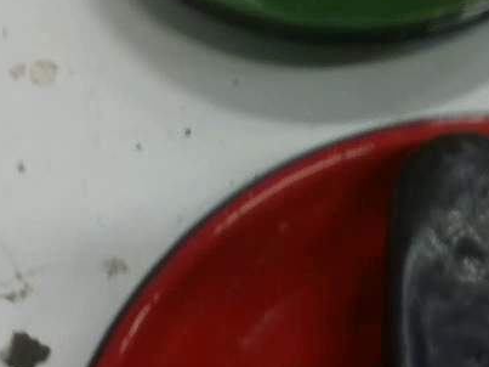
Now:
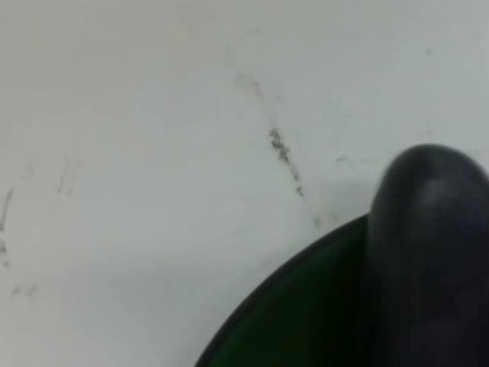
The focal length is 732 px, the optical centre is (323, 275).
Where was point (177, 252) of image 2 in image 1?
out of view
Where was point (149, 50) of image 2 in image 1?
out of view
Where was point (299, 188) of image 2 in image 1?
out of view
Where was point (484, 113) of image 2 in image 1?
out of view
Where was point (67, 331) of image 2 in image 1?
out of view
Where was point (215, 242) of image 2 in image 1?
out of view
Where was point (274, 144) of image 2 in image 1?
out of view
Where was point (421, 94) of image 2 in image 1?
out of view
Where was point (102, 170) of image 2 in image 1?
out of view
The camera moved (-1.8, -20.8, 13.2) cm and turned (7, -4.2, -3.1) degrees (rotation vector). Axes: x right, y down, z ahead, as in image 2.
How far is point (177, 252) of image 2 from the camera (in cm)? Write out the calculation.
Same point in image 1: out of view, so can't triangulate
Depth ≈ 28.1 cm
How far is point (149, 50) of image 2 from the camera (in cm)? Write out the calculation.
Same point in image 1: out of view, so can't triangulate
Depth ≈ 34.2 cm
